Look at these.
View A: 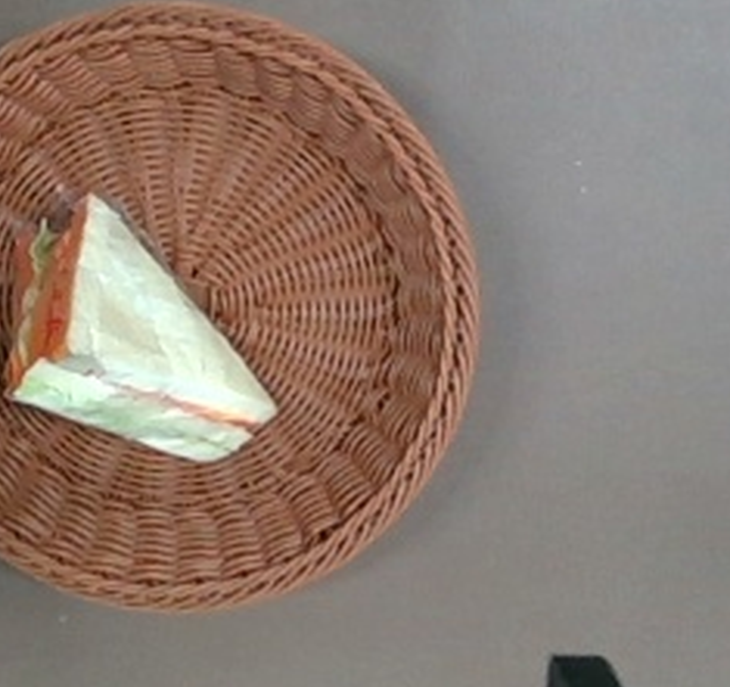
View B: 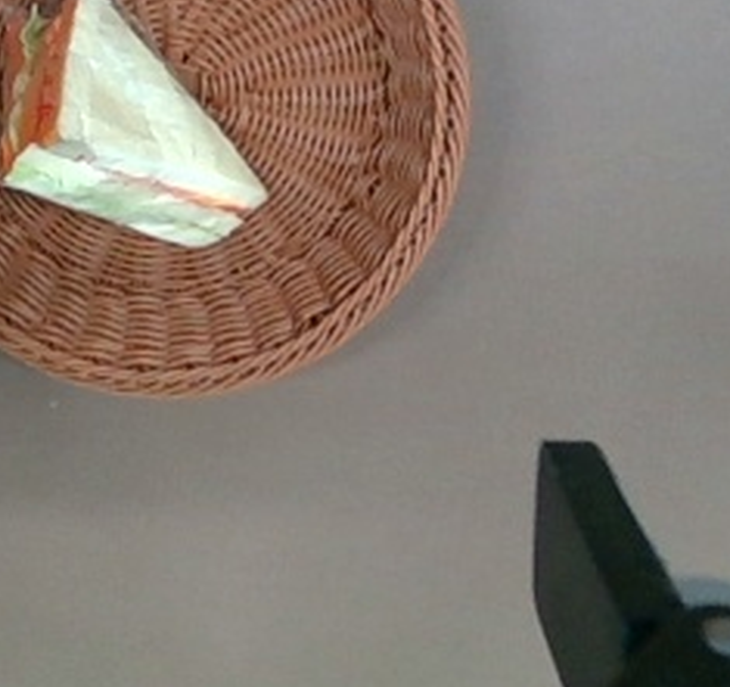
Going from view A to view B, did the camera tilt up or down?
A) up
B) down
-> B
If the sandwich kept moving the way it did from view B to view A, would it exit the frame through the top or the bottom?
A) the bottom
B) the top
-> A
